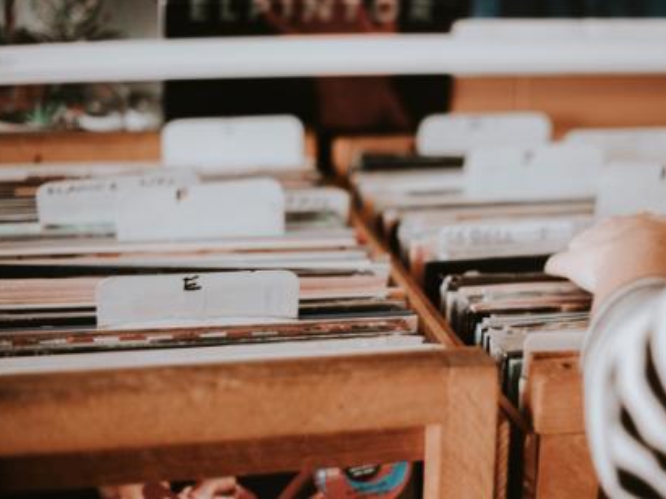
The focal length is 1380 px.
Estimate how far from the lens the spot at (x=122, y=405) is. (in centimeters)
about 83.0 centimeters
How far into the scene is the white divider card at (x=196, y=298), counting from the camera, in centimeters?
about 98.4 centimeters
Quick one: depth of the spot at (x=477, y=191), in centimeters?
about 134.2 centimeters
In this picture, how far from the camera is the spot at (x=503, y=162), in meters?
about 1.342 meters
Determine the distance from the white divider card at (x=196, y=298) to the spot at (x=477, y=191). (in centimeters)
about 42.5 centimeters
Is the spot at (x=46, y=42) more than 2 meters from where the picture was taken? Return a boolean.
false
